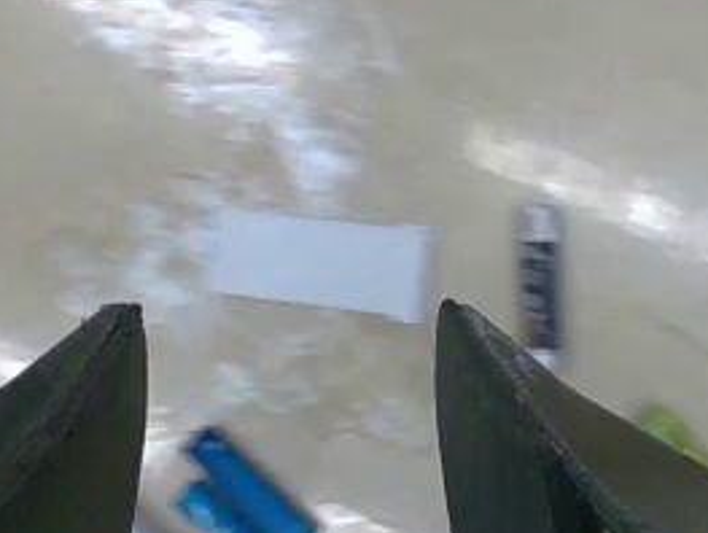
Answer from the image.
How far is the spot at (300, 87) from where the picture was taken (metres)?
0.30m
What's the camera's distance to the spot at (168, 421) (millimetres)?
302mm
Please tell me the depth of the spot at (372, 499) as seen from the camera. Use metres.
0.29m
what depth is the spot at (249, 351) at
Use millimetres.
299mm
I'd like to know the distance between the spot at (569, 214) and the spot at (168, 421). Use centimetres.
13cm
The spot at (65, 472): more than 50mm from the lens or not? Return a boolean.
true
